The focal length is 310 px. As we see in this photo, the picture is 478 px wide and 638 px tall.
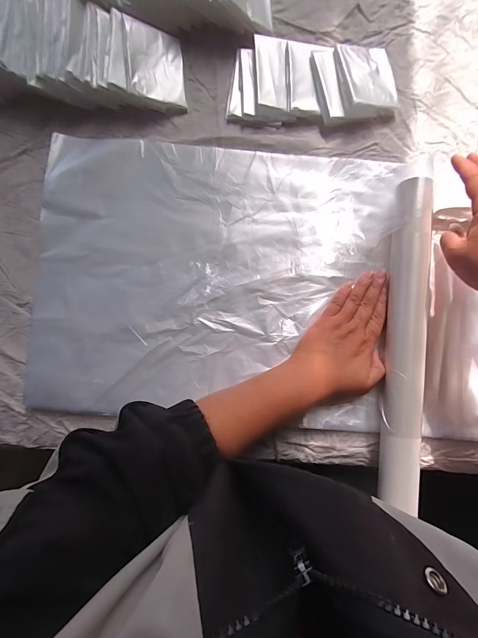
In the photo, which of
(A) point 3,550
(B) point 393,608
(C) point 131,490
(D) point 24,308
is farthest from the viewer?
(D) point 24,308

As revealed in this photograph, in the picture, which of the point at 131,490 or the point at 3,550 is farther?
the point at 131,490

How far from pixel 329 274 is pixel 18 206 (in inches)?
14.10

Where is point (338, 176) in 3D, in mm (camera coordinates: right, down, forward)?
(118, -162, 374)

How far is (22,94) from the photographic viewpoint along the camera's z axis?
40.0 cm

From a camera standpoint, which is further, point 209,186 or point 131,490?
point 209,186

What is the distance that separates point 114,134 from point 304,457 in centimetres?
43.3

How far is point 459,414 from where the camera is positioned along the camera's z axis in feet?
1.061

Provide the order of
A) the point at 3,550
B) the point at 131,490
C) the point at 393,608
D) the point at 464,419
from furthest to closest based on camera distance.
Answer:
the point at 464,419, the point at 131,490, the point at 3,550, the point at 393,608

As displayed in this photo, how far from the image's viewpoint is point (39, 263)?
0.369 metres

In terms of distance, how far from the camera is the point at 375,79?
384 millimetres

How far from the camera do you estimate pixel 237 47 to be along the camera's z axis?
0.405 metres

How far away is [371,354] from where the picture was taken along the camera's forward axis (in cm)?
32.6

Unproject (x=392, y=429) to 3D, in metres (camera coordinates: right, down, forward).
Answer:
(0.159, 0.115, 0.301)

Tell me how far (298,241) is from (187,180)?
146mm

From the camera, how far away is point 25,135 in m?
0.394

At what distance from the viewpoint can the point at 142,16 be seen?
0.392 metres

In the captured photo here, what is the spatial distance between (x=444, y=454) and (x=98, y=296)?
428 mm

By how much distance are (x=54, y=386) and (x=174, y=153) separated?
293 mm

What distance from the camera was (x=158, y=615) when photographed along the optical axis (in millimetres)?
133

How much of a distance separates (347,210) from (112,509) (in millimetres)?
361

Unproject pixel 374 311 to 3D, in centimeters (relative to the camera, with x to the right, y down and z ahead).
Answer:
(15.2, -0.6, 33.8)

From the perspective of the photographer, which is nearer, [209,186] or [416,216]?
[416,216]
